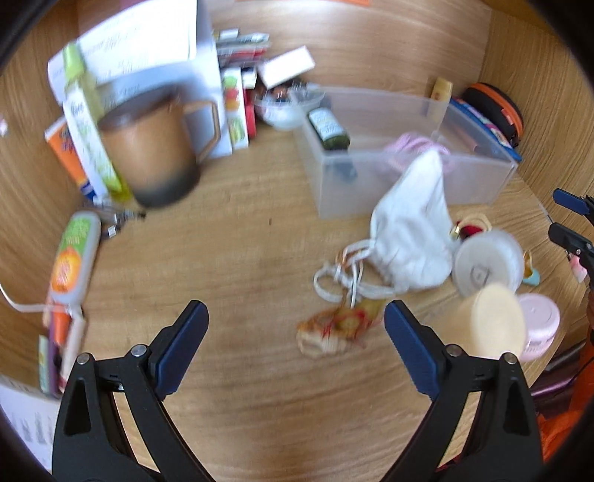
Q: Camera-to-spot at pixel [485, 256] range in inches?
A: It's 5.1 in away.
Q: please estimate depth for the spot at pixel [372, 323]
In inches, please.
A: Looks like 6.0 in.
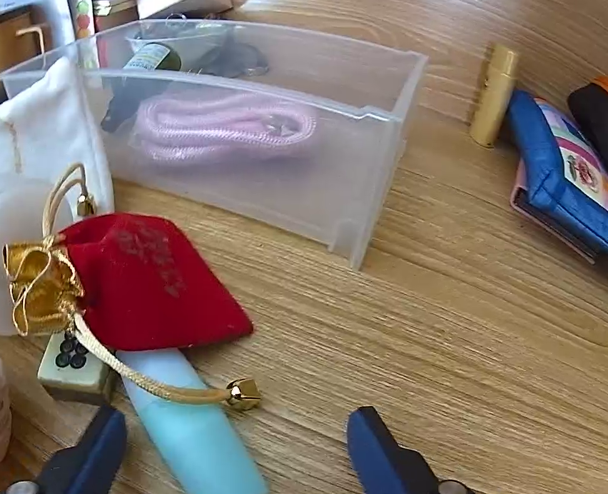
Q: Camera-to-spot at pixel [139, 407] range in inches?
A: It's 4.2 in away.
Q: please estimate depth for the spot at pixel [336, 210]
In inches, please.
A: Looks like 6.8 in.
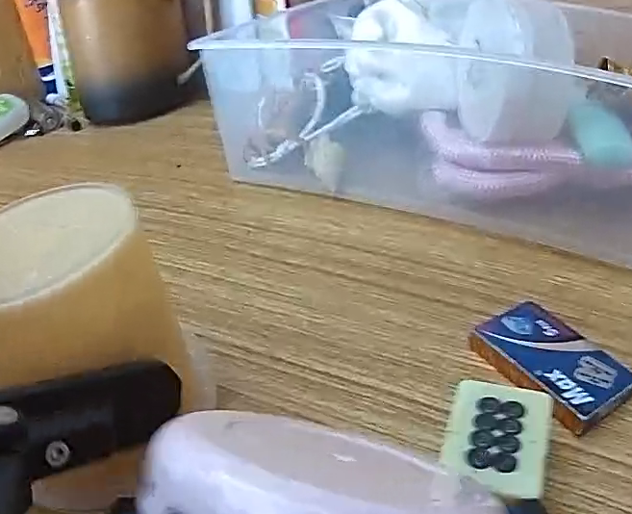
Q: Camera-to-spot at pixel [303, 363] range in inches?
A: It's 7.1 in away.
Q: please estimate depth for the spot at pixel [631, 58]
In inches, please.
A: Looks like 11.4 in.
